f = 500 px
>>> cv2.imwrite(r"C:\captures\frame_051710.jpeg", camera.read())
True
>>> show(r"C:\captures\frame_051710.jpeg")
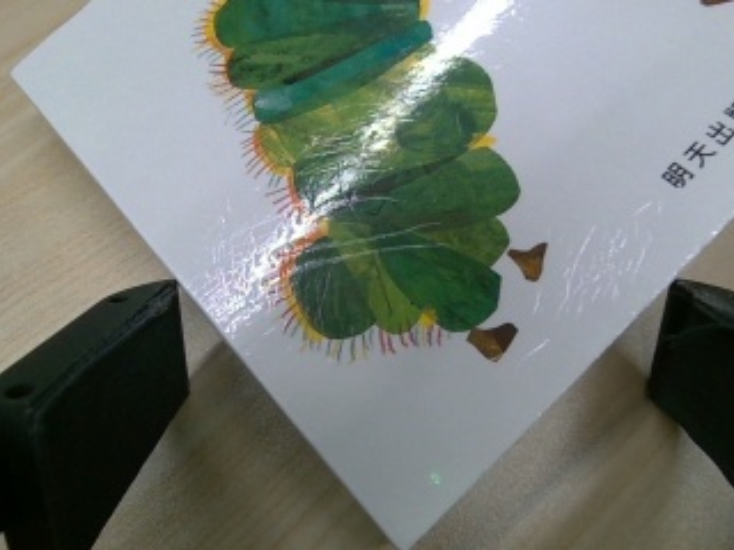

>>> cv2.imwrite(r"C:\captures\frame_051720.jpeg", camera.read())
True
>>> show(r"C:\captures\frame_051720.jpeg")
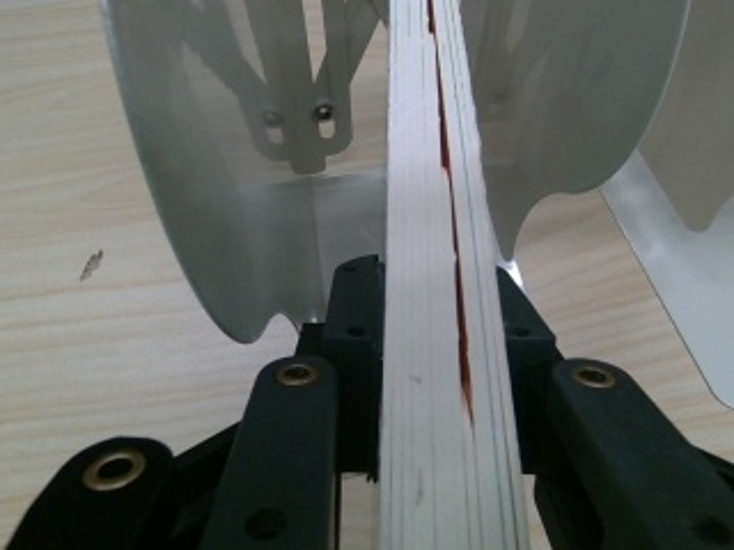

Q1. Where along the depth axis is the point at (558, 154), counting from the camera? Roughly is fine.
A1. approximately 13 cm

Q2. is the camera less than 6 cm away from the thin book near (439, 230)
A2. no

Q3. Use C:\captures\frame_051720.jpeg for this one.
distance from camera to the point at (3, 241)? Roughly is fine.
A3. approximately 23 cm

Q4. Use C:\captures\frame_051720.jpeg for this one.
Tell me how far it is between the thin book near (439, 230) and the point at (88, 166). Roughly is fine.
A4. approximately 22 cm

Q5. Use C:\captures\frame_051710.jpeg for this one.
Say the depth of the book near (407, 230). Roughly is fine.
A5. approximately 9 cm

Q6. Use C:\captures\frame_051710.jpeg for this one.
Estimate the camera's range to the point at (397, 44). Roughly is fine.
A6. approximately 10 cm

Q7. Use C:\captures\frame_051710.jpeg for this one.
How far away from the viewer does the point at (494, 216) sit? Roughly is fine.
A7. approximately 9 cm

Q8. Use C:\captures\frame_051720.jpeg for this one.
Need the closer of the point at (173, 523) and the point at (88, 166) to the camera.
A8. the point at (173, 523)

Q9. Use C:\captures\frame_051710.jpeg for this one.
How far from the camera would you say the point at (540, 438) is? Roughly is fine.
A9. approximately 9 cm

